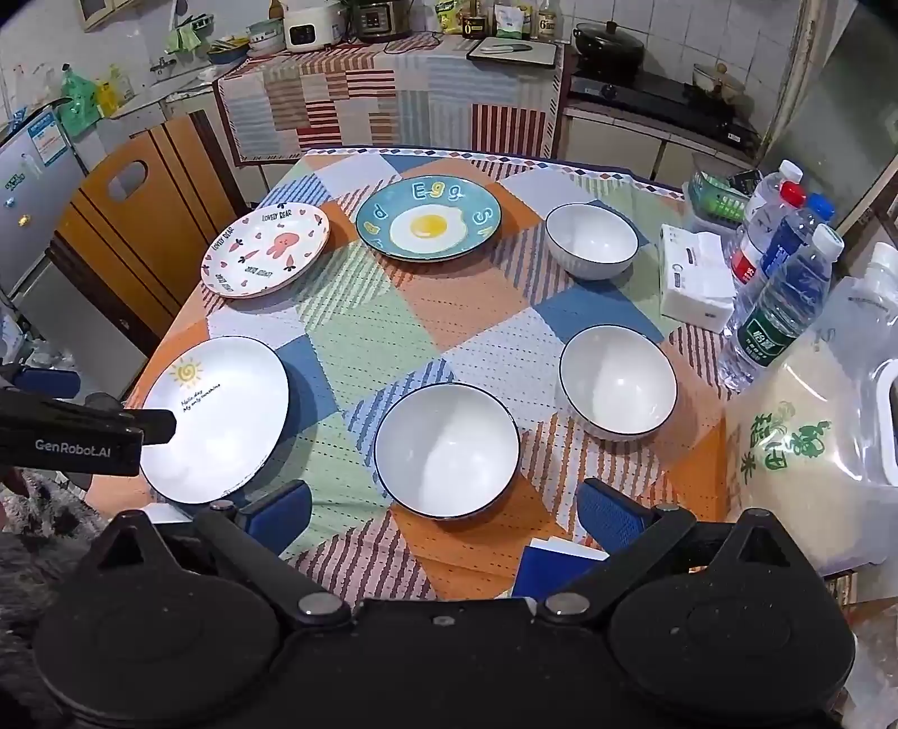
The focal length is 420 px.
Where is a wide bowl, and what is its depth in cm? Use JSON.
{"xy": [447, 446], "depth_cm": 39.1}
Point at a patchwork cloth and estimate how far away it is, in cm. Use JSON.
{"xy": [413, 92], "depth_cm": 116.5}
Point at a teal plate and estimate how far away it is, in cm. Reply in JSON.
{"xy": [431, 216], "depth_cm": 56.9}
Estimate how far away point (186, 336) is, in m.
0.495
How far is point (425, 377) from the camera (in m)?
0.443
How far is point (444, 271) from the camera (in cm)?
52.0
